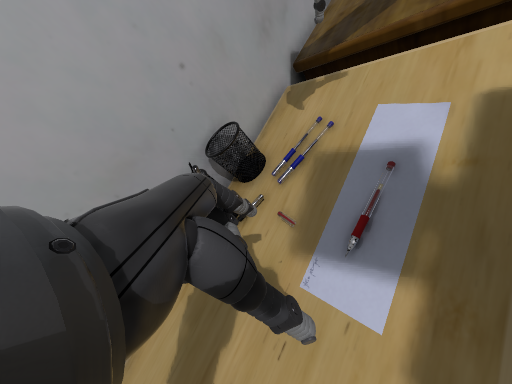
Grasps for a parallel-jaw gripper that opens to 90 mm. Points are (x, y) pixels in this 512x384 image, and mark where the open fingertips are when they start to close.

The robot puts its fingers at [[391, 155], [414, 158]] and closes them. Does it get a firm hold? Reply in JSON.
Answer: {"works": false, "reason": "misses"}

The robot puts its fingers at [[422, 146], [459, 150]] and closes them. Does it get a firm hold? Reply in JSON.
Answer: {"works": false, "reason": "misses"}

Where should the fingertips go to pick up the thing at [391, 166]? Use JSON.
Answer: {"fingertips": [[377, 168], [403, 172]]}

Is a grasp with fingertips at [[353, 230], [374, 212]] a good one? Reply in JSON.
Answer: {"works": false, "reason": "too_narrow"}

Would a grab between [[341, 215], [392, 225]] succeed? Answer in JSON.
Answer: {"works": true}

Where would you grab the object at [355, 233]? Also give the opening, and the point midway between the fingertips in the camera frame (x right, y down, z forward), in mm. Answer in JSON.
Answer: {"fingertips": [[350, 217], [378, 226]], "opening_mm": 34, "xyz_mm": [135, 37, 252]}

